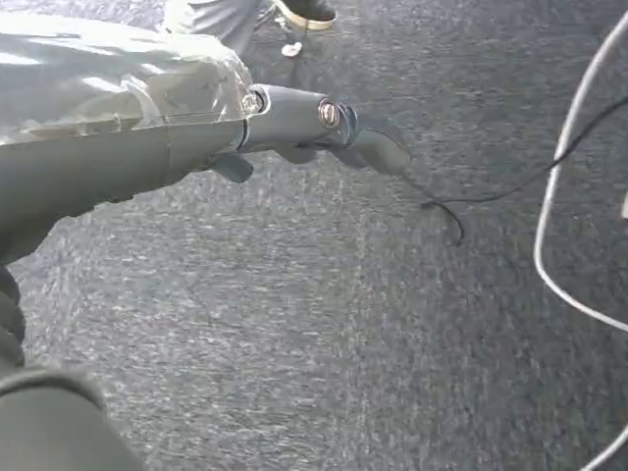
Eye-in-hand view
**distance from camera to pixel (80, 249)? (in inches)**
31.7 in

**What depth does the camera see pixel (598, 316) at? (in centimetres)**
59.7 cm

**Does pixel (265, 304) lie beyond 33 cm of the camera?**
yes

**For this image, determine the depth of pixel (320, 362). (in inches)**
25.1 in

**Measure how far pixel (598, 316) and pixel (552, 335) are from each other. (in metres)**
0.064 m

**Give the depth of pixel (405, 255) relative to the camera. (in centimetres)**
69.8 cm

